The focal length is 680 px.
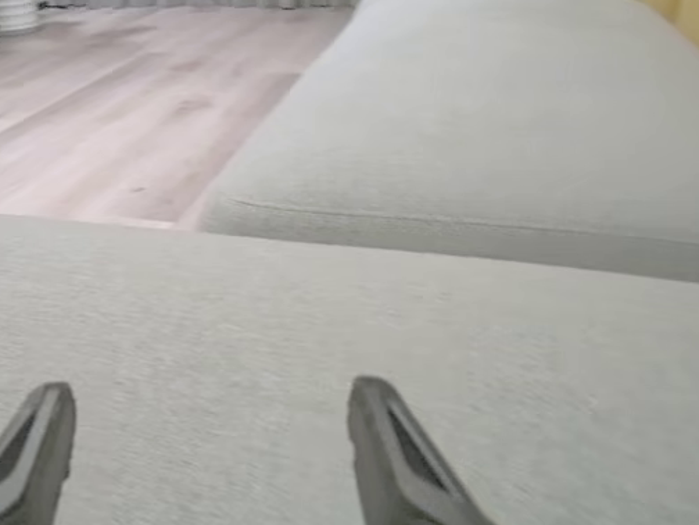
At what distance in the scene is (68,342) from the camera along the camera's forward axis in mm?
307

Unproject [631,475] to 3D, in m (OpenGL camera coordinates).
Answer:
(0.100, -0.077, -0.261)

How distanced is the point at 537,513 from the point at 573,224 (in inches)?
14.40

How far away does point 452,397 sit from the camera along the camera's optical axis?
11.45 inches

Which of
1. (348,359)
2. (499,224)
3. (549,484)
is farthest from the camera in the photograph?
(499,224)

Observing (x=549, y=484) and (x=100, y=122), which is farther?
(x=100, y=122)

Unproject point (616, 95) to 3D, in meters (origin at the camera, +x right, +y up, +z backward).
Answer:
(0.263, 0.165, -0.784)

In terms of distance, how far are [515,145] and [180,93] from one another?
1.747 metres

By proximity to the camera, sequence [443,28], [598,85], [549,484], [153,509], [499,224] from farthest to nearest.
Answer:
[443,28] > [598,85] > [499,224] > [549,484] > [153,509]

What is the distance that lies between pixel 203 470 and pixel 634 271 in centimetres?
42.5

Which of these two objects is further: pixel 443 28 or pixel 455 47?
pixel 443 28

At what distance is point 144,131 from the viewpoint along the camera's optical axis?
1.861 metres

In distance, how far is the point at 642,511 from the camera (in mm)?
246

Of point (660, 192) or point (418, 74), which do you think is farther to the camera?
point (418, 74)

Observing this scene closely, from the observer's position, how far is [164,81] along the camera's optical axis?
2.333m

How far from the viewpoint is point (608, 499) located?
0.250 metres

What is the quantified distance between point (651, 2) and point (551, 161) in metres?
1.204

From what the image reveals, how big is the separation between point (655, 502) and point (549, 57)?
741 millimetres

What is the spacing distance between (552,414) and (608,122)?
0.476 metres

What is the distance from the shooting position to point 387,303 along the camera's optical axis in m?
0.366

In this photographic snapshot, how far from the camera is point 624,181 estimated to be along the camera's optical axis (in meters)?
0.605

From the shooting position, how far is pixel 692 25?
136.6cm

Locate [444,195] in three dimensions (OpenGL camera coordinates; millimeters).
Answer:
(74, 53, -596)
